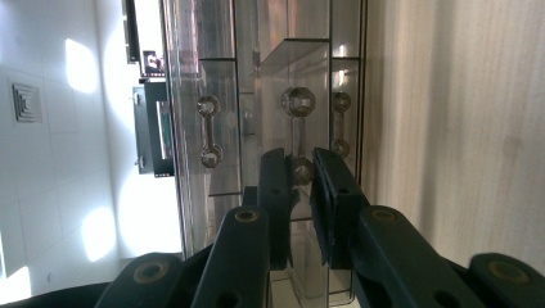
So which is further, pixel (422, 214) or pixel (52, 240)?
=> pixel (52, 240)
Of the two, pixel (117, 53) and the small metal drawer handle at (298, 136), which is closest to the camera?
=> the small metal drawer handle at (298, 136)
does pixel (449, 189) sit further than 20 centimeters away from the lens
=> no
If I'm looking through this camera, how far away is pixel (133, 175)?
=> 356 centimeters
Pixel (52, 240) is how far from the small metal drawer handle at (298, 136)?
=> 342 centimeters
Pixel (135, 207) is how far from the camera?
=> 361 centimeters
